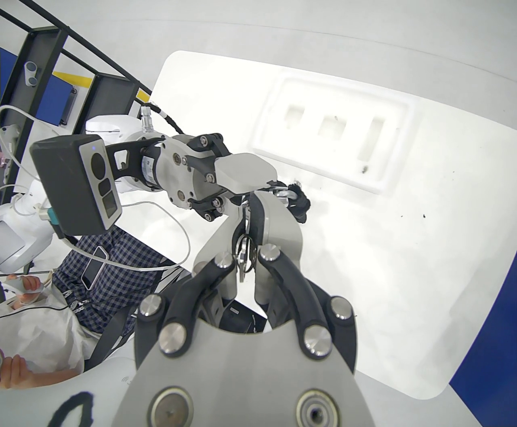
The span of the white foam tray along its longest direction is 32.5cm.
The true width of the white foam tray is 22.6cm.
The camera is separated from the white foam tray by 41.4cm.
